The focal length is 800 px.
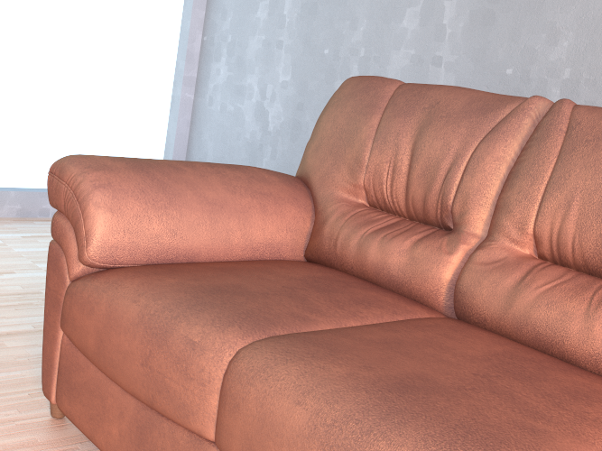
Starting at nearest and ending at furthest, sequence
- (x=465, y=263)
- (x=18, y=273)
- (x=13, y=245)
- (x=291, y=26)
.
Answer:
(x=465, y=263)
(x=18, y=273)
(x=13, y=245)
(x=291, y=26)

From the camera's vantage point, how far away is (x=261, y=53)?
13.6ft

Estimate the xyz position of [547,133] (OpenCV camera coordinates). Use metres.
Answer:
(0.56, -0.21, 1.80)

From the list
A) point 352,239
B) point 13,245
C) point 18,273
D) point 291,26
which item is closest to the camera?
point 352,239

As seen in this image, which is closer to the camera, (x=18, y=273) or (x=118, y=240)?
(x=118, y=240)

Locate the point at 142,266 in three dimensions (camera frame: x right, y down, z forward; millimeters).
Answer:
(-366, 94, 1856)

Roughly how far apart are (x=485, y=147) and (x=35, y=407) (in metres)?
1.29

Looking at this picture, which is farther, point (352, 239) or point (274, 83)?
point (274, 83)

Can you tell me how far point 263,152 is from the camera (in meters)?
4.15

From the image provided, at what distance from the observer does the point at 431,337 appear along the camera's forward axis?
1.58 m

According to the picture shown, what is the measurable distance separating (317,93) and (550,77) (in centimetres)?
127

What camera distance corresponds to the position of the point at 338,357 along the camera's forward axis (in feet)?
4.54

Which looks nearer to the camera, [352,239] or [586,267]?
[586,267]

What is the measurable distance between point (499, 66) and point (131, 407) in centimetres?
202

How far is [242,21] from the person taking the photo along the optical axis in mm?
4286

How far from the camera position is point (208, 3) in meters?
4.53

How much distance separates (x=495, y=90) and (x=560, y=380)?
71.8 inches

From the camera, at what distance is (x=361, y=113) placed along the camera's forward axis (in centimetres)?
221

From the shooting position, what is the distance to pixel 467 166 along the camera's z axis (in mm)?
1904

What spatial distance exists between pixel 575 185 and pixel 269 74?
2.64 metres

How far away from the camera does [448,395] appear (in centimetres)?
128

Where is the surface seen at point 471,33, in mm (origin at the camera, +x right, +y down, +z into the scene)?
(678, -762, 3144)

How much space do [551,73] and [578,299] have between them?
1.52 metres
